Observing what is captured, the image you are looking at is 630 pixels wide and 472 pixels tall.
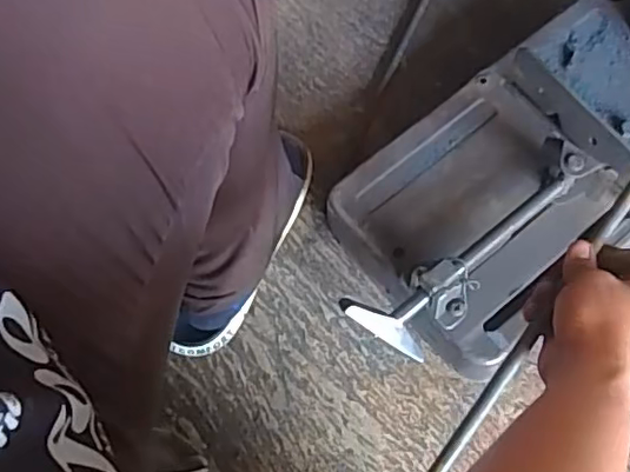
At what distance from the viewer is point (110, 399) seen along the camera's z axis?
1.360 feet

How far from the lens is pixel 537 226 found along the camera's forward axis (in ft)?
2.27

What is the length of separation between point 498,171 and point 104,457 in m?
0.53

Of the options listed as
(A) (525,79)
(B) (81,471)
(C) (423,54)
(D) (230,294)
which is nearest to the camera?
(B) (81,471)

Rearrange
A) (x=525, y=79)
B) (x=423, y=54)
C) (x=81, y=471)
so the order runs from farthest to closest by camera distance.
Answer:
(x=423, y=54) → (x=525, y=79) → (x=81, y=471)

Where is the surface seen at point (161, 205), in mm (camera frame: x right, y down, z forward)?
(-83, -15, 387)

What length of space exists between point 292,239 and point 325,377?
164 millimetres

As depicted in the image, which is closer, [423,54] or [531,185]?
[531,185]

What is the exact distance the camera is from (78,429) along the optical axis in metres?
0.29

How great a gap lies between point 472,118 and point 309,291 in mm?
261

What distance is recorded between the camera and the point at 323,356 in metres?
0.72

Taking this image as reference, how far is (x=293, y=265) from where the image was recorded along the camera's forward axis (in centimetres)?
76.1

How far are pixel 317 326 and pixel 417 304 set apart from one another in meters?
0.15

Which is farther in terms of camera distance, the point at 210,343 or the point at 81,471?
the point at 210,343

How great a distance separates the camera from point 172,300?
42.9 cm

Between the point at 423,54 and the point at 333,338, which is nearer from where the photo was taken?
the point at 333,338

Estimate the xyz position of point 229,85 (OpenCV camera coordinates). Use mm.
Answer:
(-45, -81, 386)

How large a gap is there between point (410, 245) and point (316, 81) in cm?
26.5

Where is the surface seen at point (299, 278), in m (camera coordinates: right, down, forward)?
(-0.015, 0.049, 0.756)

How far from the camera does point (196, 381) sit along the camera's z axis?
727 millimetres

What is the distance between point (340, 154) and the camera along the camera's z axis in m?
0.80

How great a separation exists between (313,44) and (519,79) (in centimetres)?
27.2

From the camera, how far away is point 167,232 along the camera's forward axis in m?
0.40
